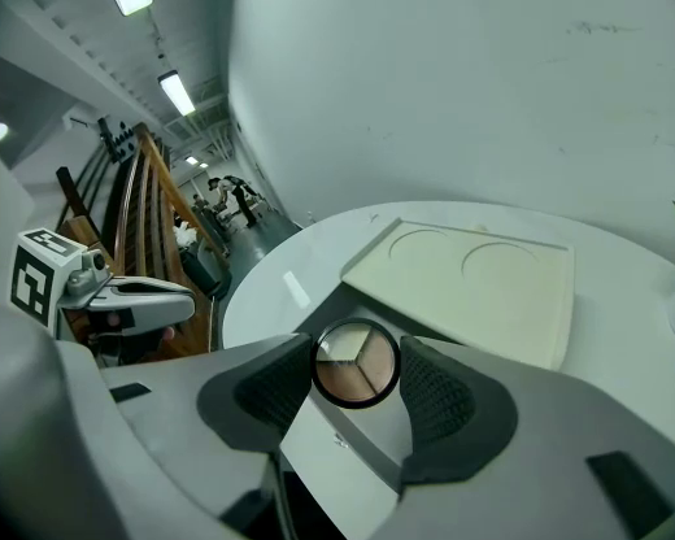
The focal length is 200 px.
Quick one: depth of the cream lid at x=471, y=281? It's 16.3 centimetres away.
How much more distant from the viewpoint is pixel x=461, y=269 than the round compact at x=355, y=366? Pixel x=461, y=269 is farther by 7.4 centimetres.
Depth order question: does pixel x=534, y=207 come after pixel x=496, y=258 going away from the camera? yes
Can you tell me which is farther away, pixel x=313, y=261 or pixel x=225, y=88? Pixel x=225, y=88 sits farther back.
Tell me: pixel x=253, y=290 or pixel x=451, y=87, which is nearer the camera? Pixel x=451, y=87 is nearer.
